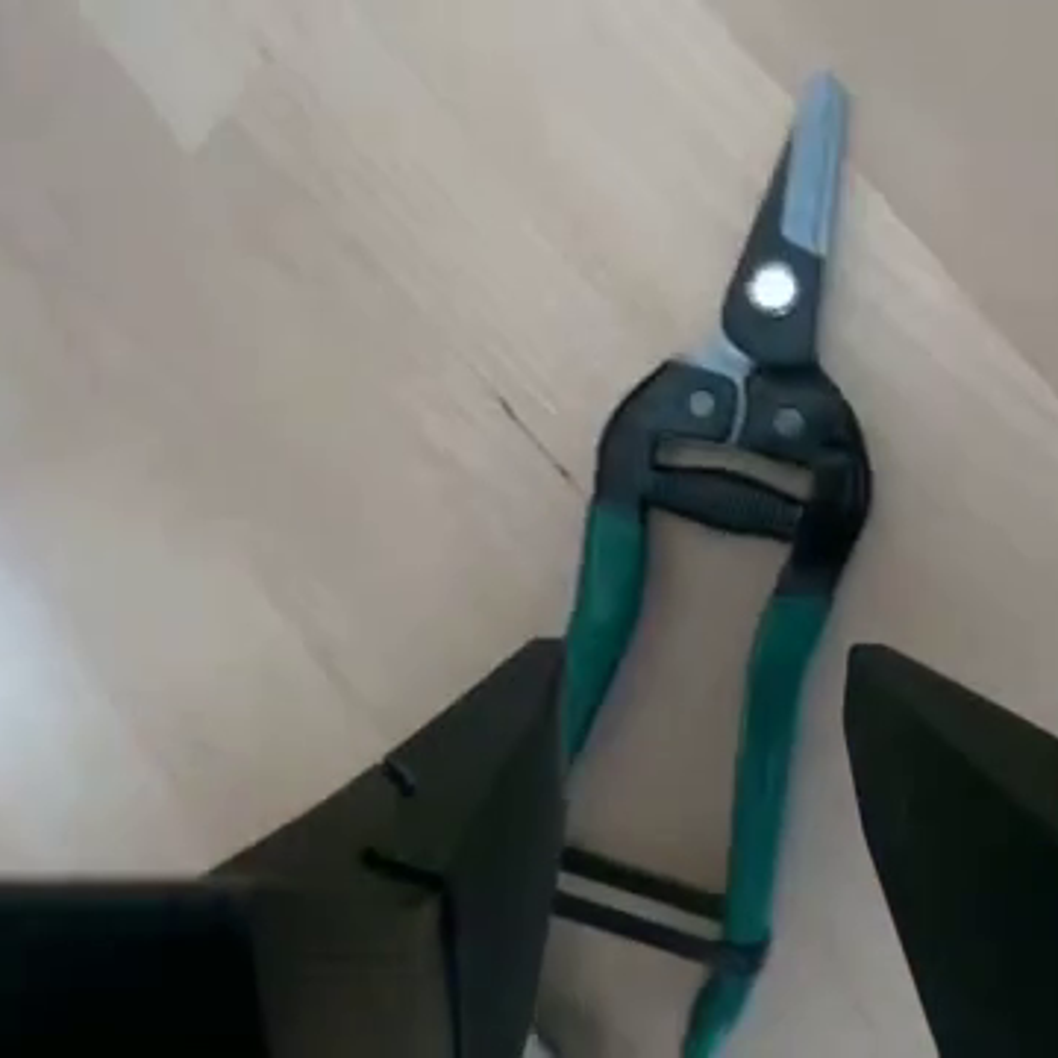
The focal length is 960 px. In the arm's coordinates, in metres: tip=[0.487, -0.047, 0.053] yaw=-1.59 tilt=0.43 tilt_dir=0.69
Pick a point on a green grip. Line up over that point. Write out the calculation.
Green grip: at (609, 592)
Where the gripper would land: (783, 621)
Offset right in the image ≈ -0.030 m
Offset up in the image ≈ 0.003 m
Image right, in the arm's axes = (cos(yaw), sin(yaw)) = (cos(-1.59), sin(-1.59)) = (-0.019, -1.000)
Image up, in the arm's axes = (-sin(yaw), cos(yaw)) = (1.000, -0.019)
Move = offset right · image right + offset up · image up = -0.030 · (-0.019, -1.000) + 0.003 · (1.000, -0.019) = (0.004, 0.030) m
Goal = tip + move = (0.487, -0.047) + (0.004, 0.030) = (0.491, -0.017) m
Length of the move = √(0.004² + 0.030²) = 0.030 m
Lined up before moving (within 0.02 m)? 0.030 ≥ 0.02, so no
